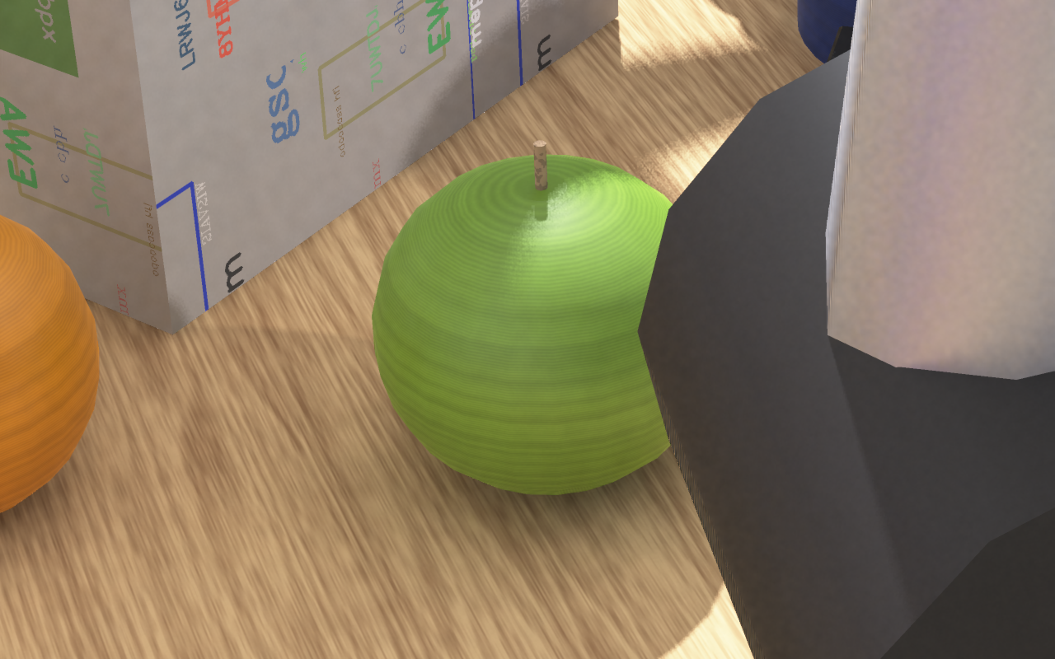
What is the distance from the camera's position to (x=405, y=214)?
696 mm

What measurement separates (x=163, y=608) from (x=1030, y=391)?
280 mm

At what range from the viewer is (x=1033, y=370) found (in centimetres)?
33.6

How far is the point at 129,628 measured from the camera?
0.573 m

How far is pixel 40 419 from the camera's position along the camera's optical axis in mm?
576

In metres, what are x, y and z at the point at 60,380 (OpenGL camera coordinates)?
(-0.093, -0.010, -0.578)

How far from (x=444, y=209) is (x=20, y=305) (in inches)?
3.40

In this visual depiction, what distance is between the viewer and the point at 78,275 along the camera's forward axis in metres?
0.667

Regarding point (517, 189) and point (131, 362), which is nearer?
point (517, 189)

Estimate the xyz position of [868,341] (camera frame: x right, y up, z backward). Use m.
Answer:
(0.042, -0.001, -0.354)

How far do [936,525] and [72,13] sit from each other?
33.8cm

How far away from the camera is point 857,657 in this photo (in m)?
0.332

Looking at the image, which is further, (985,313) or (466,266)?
(466,266)

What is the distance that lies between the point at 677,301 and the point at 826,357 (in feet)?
0.148

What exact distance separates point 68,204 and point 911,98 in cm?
35.4

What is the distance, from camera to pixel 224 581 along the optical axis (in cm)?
58.4

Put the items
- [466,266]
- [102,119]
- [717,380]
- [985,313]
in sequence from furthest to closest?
[102,119]
[466,266]
[717,380]
[985,313]

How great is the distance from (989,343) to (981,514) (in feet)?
0.077

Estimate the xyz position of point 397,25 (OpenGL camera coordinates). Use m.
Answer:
(-0.031, 0.073, -0.690)

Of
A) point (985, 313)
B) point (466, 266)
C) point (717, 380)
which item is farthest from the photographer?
point (466, 266)

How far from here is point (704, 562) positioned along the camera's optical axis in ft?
1.914

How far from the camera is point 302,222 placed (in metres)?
0.683
